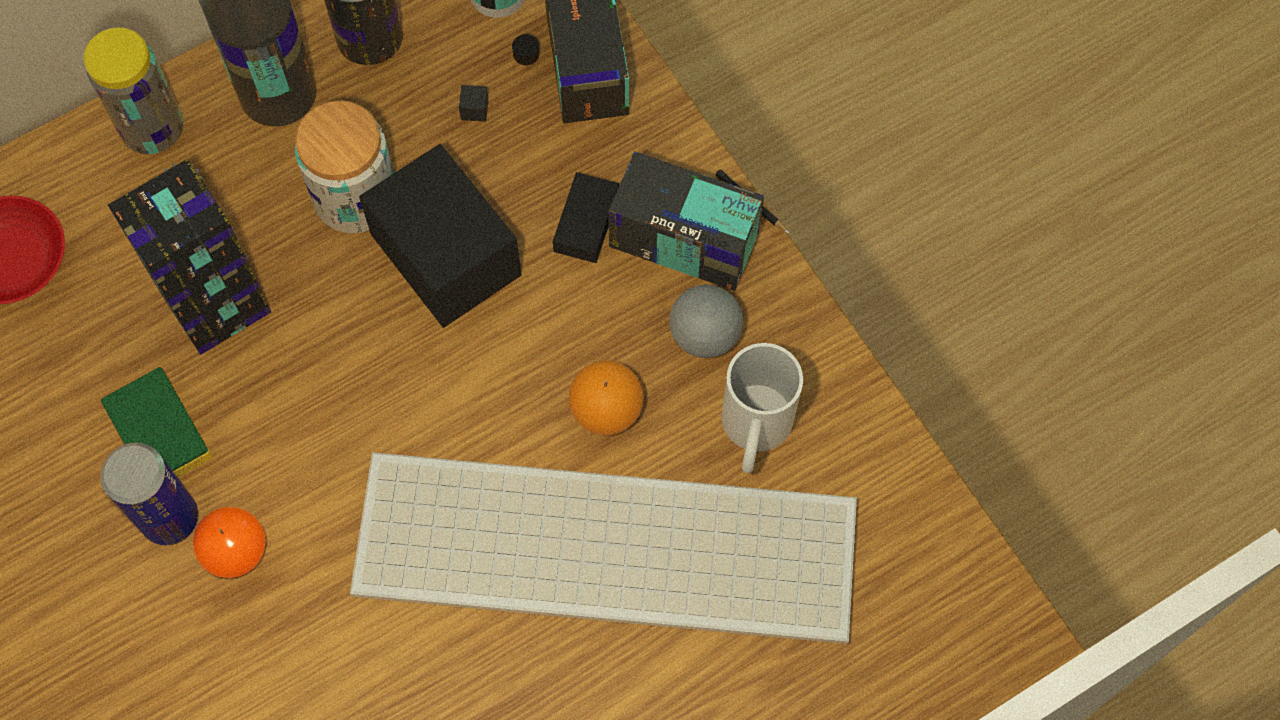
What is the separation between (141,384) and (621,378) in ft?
1.421

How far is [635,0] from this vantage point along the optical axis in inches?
100.70

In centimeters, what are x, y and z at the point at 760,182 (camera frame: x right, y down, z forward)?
(16.1, -23.7, 245.6)

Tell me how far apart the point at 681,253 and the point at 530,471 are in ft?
0.799

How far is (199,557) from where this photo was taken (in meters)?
1.577

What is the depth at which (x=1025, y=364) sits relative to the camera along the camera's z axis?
7.750 feet

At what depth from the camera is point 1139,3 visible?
2559mm

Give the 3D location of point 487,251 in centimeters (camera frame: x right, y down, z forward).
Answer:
(-13.6, -9.7, 163.7)

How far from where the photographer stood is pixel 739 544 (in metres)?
1.608

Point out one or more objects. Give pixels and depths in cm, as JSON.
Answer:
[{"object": "ball", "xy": [706, 321], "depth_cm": 163.4}]

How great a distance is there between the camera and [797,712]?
1.572 m

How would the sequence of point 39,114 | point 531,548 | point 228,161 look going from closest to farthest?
point 531,548 → point 228,161 → point 39,114

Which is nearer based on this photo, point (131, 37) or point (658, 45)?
point (131, 37)

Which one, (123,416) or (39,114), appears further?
(39,114)

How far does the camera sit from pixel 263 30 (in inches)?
63.88

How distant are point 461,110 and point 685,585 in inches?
20.12

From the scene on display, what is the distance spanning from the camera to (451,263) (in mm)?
1632

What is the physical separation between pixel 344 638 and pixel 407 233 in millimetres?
361
